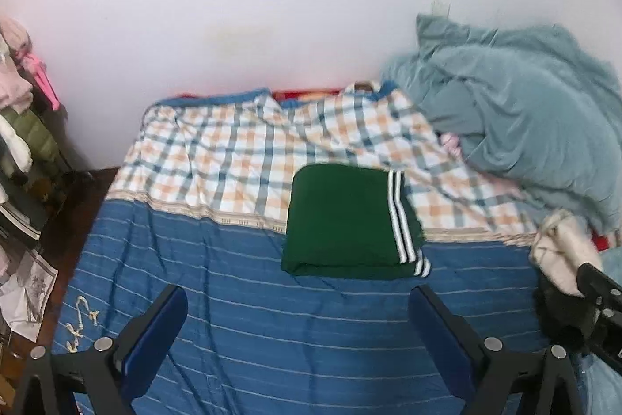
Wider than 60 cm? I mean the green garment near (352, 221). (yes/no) No.
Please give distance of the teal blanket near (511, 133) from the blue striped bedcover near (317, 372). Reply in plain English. The blue striped bedcover near (317, 372) lies at a distance from the teal blanket near (511, 133) of about 73.0 cm.
